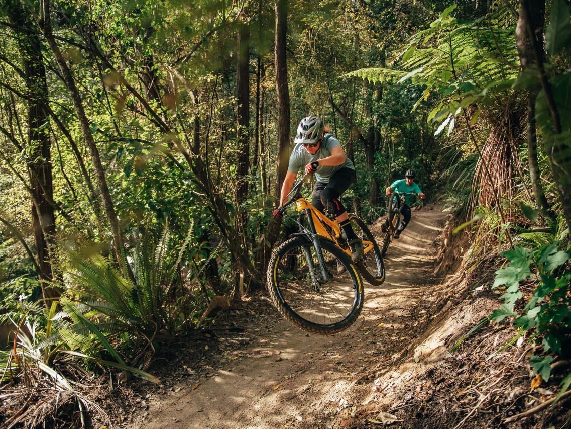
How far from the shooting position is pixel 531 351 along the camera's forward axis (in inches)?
102

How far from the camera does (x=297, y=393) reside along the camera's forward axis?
12.9ft

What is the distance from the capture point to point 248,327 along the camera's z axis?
5.87m

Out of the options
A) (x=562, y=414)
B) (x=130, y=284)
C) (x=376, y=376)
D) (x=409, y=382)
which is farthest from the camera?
(x=130, y=284)

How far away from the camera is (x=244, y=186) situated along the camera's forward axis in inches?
309

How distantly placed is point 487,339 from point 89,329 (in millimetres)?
3986

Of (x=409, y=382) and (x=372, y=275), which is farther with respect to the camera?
(x=372, y=275)

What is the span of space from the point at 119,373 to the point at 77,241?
74.1 inches

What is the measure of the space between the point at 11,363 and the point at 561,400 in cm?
511

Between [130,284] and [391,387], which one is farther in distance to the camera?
[130,284]

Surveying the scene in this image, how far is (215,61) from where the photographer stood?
6.56 metres

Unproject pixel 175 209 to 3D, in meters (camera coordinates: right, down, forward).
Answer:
(-1.56, -0.06, 5.75)

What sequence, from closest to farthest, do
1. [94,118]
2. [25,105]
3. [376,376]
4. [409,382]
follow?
[409,382]
[376,376]
[94,118]
[25,105]

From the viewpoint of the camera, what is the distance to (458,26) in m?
4.09

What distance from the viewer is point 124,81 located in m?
5.40

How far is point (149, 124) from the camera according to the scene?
21.1ft

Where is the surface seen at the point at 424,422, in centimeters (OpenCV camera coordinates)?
(93, 138, 271)

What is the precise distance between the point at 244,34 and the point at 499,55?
4043 millimetres

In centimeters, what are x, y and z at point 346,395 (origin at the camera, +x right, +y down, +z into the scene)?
(54, 159, 358)

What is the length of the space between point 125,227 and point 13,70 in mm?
4206

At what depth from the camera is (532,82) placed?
1.58 metres

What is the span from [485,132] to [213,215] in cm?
385

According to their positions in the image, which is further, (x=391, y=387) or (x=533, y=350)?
(x=391, y=387)
